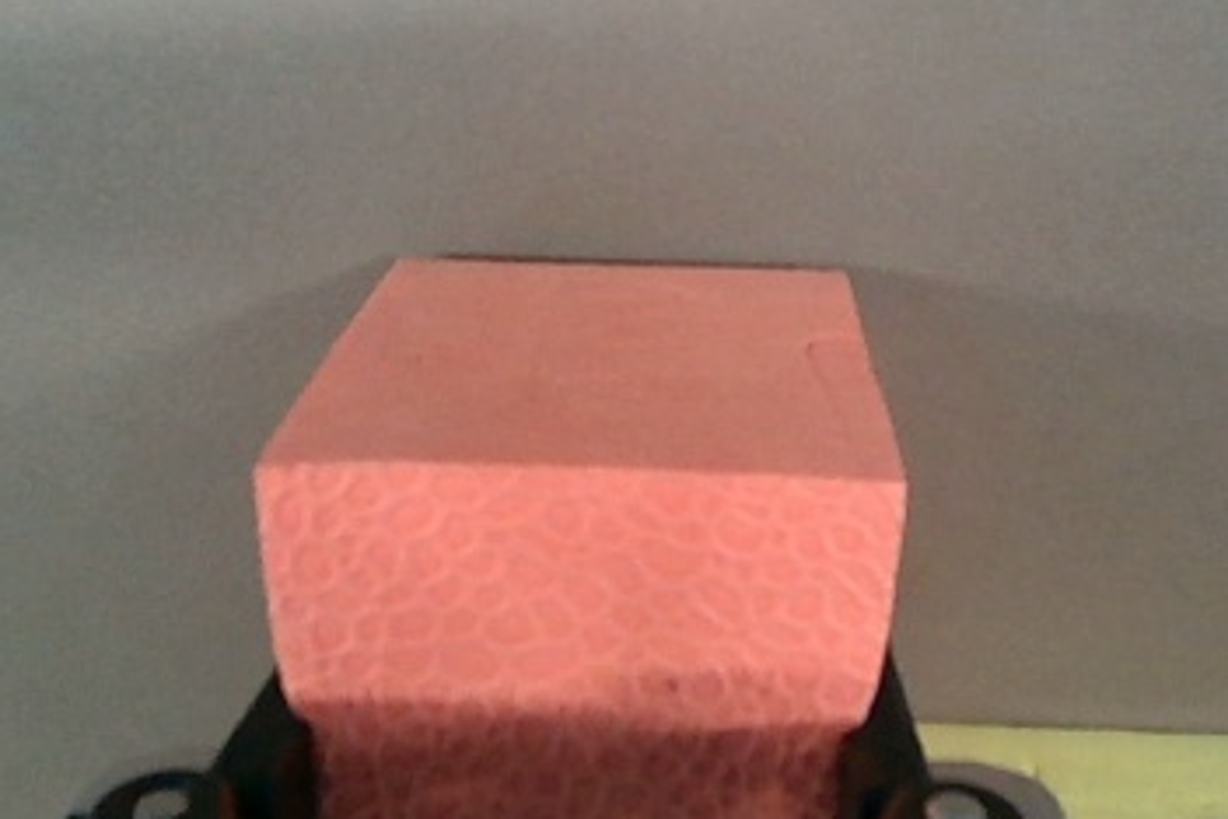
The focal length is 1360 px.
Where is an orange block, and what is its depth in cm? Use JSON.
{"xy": [579, 509], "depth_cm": 12.1}
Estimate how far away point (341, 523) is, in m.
0.12
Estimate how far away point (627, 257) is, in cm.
18.3
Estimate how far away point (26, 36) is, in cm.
17.9
